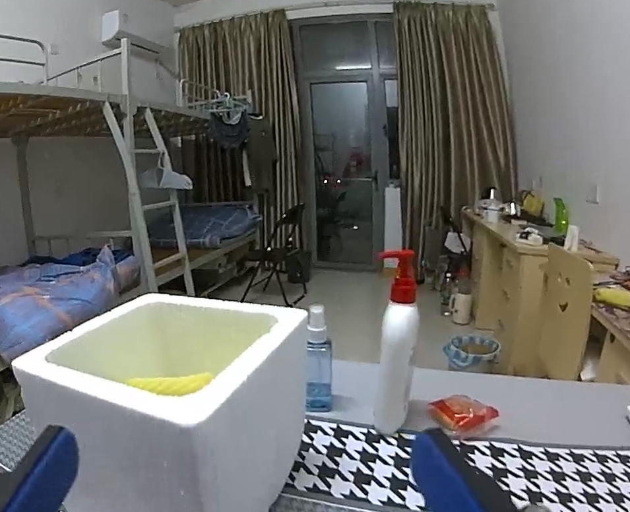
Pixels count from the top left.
Query: Depth of the point at [219, 348] from the viewer?
A. 0.36 metres B. 0.08 metres C. 0.21 metres D. 0.13 metres
Result: A
Query: how much farther is the point at [452, 120] compared to the point at [161, 118]
A. 1.74 metres B. 0.94 metres
Result: B
Query: What's the z-distance of the point at [405, 198] from the camera?
A. 1.22 metres B. 3.80 metres C. 2.16 metres D. 0.69 metres
Result: B
Query: The point at [28, 481] and the point at [219, 348]: distance?
A. 0.18 metres B. 0.30 metres
Result: B
